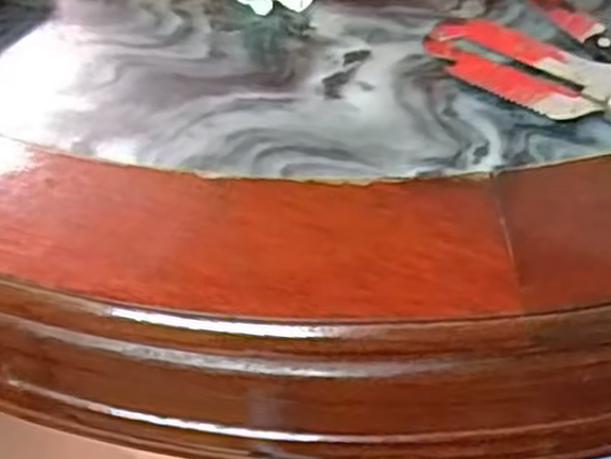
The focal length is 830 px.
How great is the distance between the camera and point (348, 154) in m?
0.40

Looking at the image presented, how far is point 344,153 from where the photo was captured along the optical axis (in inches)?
15.70

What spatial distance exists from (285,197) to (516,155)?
10.8 cm

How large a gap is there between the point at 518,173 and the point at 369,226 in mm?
74

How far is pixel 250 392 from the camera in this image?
42.0cm

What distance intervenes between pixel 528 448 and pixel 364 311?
0.14 m

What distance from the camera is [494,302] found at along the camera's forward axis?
1.117ft

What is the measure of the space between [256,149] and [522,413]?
0.18 metres

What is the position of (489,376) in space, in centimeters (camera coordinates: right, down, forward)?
(8.4, 6.7, 37.3)

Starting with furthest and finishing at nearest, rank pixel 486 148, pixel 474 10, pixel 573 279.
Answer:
pixel 474 10
pixel 486 148
pixel 573 279

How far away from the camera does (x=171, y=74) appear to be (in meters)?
0.44

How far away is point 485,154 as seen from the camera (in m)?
0.39

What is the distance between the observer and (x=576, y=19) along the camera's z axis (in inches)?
17.29

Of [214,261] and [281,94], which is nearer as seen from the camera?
[214,261]

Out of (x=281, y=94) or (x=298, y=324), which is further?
(x=281, y=94)

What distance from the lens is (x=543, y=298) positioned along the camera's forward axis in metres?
0.34

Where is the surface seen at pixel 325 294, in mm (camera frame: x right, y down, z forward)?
(8, 28, 352)

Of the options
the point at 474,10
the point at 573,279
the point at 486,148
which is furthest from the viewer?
the point at 474,10

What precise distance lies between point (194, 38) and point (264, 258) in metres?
0.15

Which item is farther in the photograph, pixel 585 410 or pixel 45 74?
pixel 45 74

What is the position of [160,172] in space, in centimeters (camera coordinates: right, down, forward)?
(-6.9, -2.6, 40.3)

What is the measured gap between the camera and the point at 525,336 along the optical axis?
13.23 inches

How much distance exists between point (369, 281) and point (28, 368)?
0.638 feet
